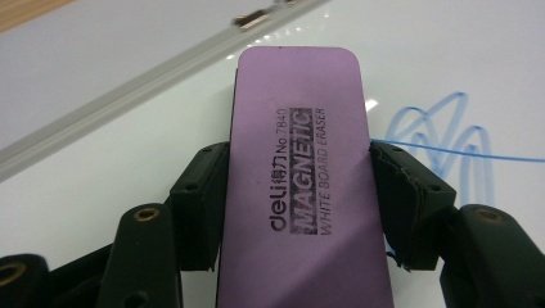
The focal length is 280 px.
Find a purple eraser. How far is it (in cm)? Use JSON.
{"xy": [303, 256], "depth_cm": 7.8}
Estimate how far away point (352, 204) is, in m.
0.08
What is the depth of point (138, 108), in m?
0.15
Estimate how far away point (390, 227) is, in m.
0.08
